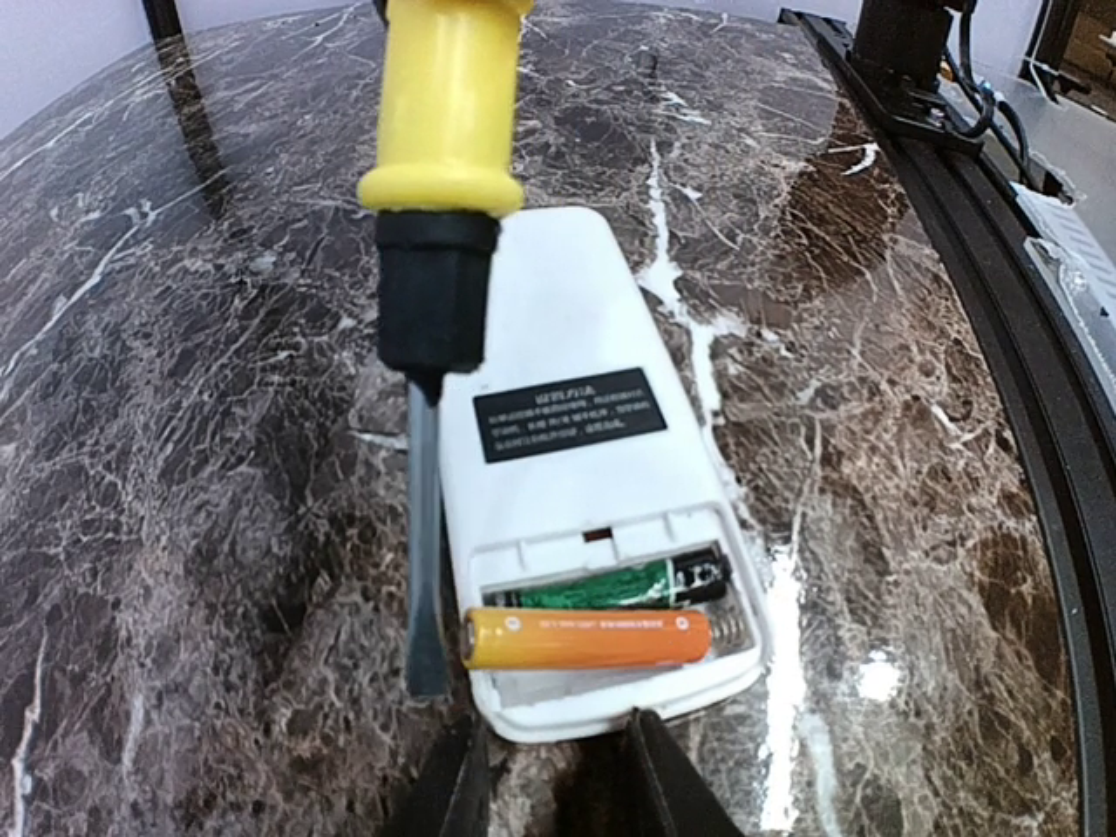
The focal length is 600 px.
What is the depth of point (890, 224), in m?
0.205
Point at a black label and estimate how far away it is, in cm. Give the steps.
Pixel: (598, 408)
Edge pixels: (480, 430), (655, 398)
Size in pixels = √((655 - 480)² + (430 - 398)²) = 178 px
True size ≈ 3.6 cm
Depth = focal length · true size / size in pixels = 600 · 3.6 / 178 = 12.1 cm
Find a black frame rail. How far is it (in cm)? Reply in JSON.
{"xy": [1059, 414], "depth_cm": 14.3}
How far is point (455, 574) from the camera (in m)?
0.106
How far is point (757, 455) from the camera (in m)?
0.136
